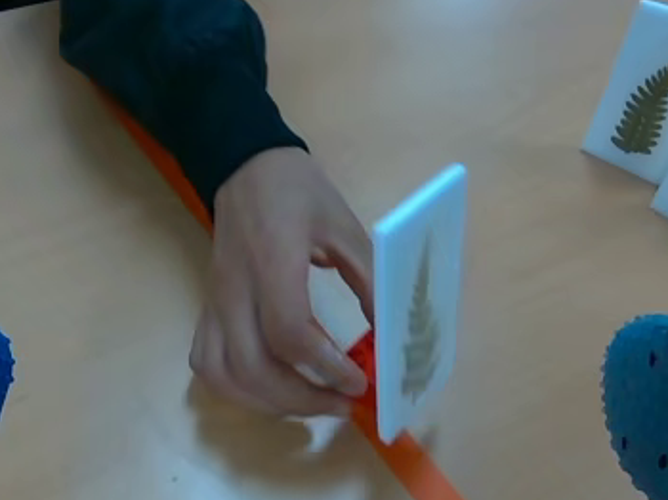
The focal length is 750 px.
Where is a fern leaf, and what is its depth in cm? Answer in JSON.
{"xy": [647, 107], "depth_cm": 47.6}
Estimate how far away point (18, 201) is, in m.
0.456
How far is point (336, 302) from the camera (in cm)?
41.4
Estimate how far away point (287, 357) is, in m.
0.326
